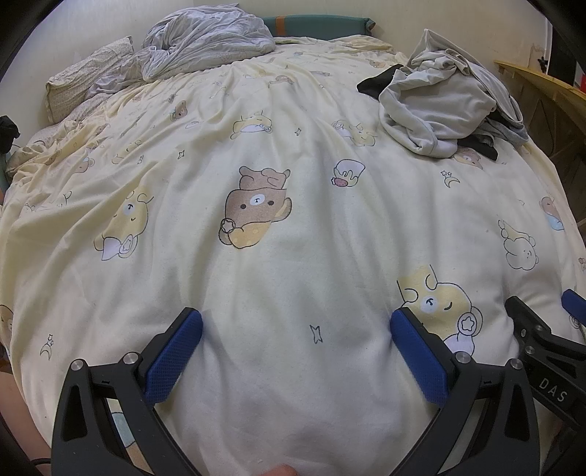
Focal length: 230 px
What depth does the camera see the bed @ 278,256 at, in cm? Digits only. 11.6
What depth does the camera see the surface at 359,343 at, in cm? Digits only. 8.9
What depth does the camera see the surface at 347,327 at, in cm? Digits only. 9.4
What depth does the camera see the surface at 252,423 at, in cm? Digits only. 7.0
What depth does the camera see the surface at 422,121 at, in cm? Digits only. 18.5
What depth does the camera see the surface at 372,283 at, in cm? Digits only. 10.6
